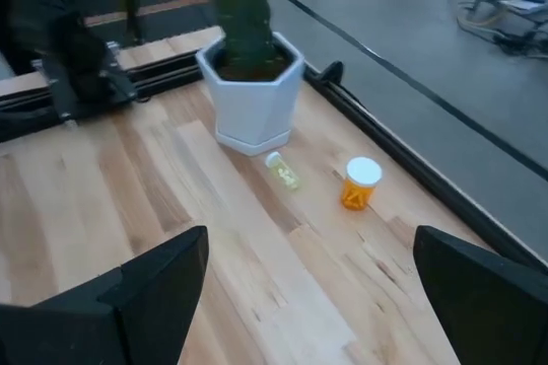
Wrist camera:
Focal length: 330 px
Operator: sideways offset the small yellow-green vial located at column 282, row 169 vs gripper
Measure in centimeters. Digits only. Use signs: + is right.
Robot: -1.3
Operator: sideways offset the orange bottle located at column 361, row 183 vs gripper
Measure in centimeters. Digits only. Count right as positive.
Robot: +8.7
Operator: Depth of the orange bottle located at column 361, row 183 from the viewer? Measure in centimeters. Digits only.
Robot: 41.5
Operator: What's the remaining forward stroke to the small yellow-green vial located at column 282, row 169? Measure in centimeters. Digits only.
Robot: 38.5
